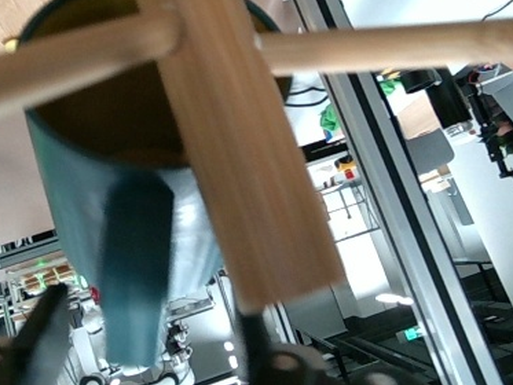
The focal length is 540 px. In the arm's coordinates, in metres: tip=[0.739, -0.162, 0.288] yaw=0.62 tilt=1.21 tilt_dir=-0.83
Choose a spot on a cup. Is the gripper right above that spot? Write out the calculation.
Cup: pixel (85, 195)
Where the gripper would land: (151, 333)
Error right in the picture ~ -0.002 m
Error up in the picture ~ 0.046 m
Picture right, in the arm's axes = (cos(yaw), sin(yaw)) = (cos(0.62), sin(0.62)) = (0.814, 0.581)
Picture up, in the arm's axes = (-sin(yaw), cos(yaw)) = (-0.581, 0.814)
Move = error right * picture right + error up * picture up = -0.002 * (0.814, 0.581) + 0.046 * (-0.581, 0.814) = (-0.028, 0.036) m
New position = tip + move = (0.739, -0.162) + (-0.028, 0.036) = (0.711, -0.126) m
Distance to move = sqrt((-0.028)**2 + 0.036**2) = 0.046 m
Lined up (within 0.02 m)? 0.046 >= 0.02, so no
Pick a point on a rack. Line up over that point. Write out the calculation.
Rack: pixel (208, 101)
Where the gripper would land: (151, 333)
Error right in the picture ~ 0.032 m
Error up in the picture ~ 0.067 m
Picture right, in the arm's axes = (cos(yaw), sin(yaw)) = (cos(0.62), sin(0.62)) = (0.814, 0.581)
Picture up, in the arm's axes = (-sin(yaw), cos(yaw)) = (-0.581, 0.814)
Move = error right * picture right + error up * picture up = 0.032 * (0.814, 0.581) + 0.067 * (-0.581, 0.814) = (-0.013, 0.073) m
New position = tip + move = (0.739, -0.162) + (-0.013, 0.073) = (0.726, -0.089) m
Distance to move = sqrt((-0.013)**2 + 0.073**2) = 0.074 m
Lined up before moving (within 0.02 m)? 0.074 >= 0.02, so no
